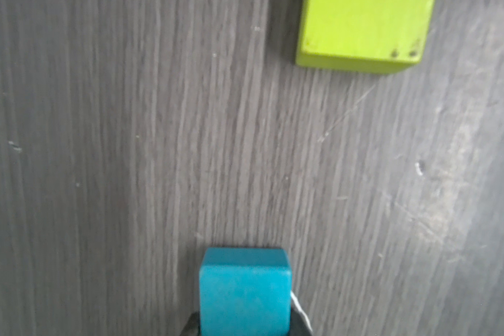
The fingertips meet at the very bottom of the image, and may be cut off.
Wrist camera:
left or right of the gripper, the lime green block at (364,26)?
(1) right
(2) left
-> 1
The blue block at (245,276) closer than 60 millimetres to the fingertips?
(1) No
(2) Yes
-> 2
